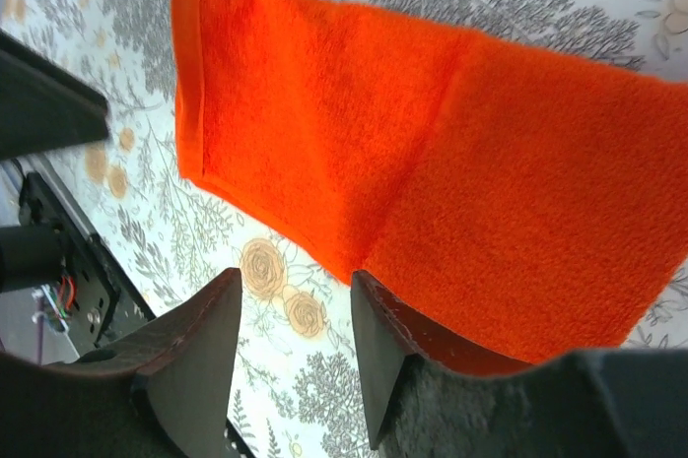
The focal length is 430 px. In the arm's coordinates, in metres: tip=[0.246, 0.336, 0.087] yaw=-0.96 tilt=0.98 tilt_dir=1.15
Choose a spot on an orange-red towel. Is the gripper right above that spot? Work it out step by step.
Orange-red towel: at (472, 164)
Going straight down, the gripper lands at: (379, 254)
Gap right in the image: about 0.040 m
Gap up in the image: about 0.040 m
Image right, in the arm's axes = (cos(yaw), sin(yaw)) = (cos(-0.96), sin(-0.96)) = (0.574, -0.819)
Image up, in the arm's axes = (-sin(yaw), cos(yaw)) = (0.819, 0.574)
Move = gap right * image right + gap up * image up = 0.040 * (0.574, -0.819) + 0.040 * (0.819, 0.574) = (0.056, -0.010) m
Goal = tip + move = (0.246, 0.336) + (0.056, -0.010) = (0.302, 0.326) m
Length of the move = sqrt(0.056^2 + (-0.010)^2) = 0.057 m
Lined up (within 0.02 m)? 0.057 >= 0.02, so no
